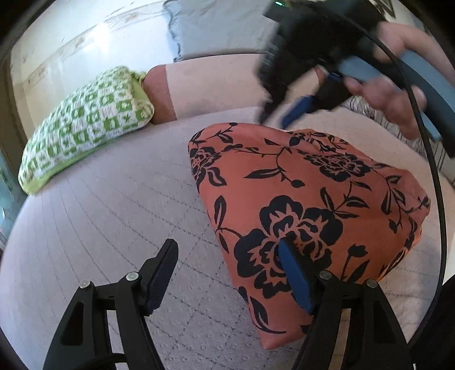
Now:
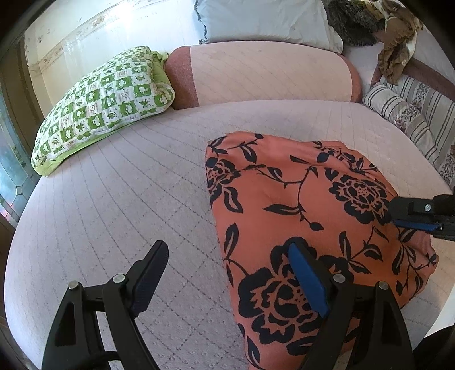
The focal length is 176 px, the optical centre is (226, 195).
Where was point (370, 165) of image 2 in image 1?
[341, 140]
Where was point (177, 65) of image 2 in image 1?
[154, 82]
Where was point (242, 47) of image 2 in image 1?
[214, 61]
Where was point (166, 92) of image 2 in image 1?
[146, 107]
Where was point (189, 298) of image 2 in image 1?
[186, 280]
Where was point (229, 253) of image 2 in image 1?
[220, 222]
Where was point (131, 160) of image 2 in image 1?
[117, 170]
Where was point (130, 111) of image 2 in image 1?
[113, 127]
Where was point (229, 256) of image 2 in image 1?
[220, 225]
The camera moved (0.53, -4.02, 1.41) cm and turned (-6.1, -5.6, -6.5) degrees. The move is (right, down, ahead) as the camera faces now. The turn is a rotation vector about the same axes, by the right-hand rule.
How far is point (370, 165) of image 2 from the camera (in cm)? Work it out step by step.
In image 1: (341, 140)
Lens distortion: too large to triangulate
Estimated depth ~ 18.3 cm
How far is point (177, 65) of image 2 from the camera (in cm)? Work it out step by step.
In image 1: (154, 82)
Lens distortion: too large to triangulate
Estimated depth ~ 45.2 cm
